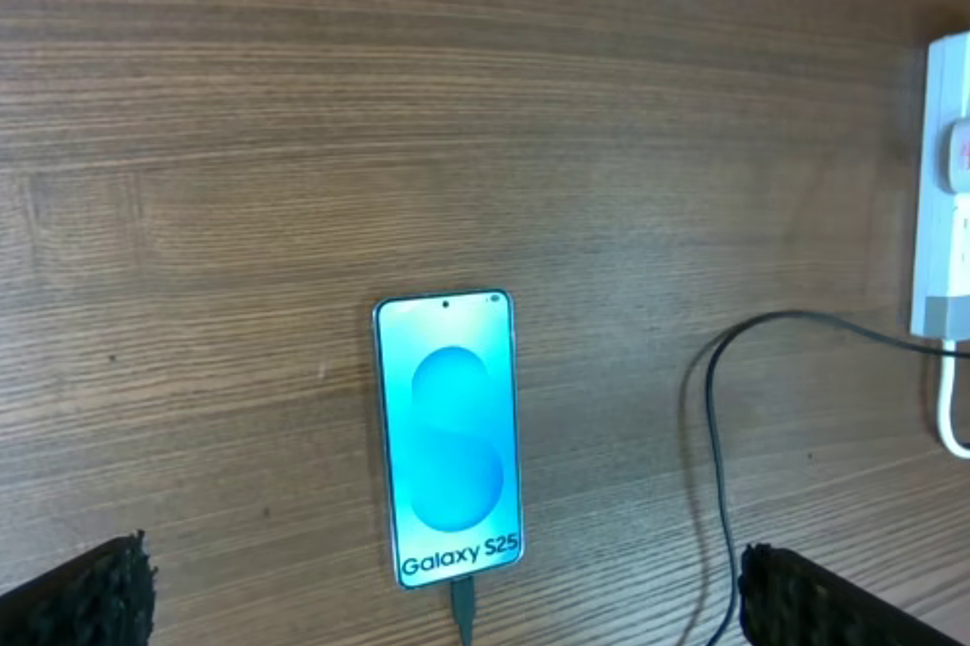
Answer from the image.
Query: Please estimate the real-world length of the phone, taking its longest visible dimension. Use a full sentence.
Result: The real-world length of the phone comes to approximately 5.6 in.
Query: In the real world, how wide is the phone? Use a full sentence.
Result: To grasp the phone, the gripper must open about 2.7 in.
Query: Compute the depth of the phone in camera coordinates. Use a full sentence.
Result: Judging by eye, the phone is 12.0 in from the camera.
